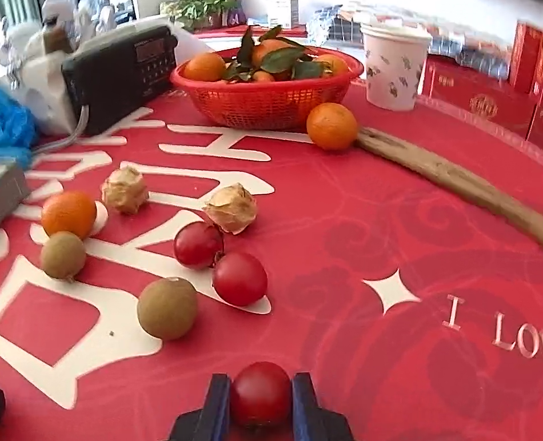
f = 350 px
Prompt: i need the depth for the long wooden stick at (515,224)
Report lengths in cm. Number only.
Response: 19.5

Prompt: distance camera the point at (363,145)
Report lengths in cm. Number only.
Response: 26.0

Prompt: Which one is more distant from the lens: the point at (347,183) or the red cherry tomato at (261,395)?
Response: point at (347,183)

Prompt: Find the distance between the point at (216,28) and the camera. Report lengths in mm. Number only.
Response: 1726

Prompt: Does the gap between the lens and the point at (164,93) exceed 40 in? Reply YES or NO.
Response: NO

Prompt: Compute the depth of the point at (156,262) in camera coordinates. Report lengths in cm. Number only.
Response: 17.8

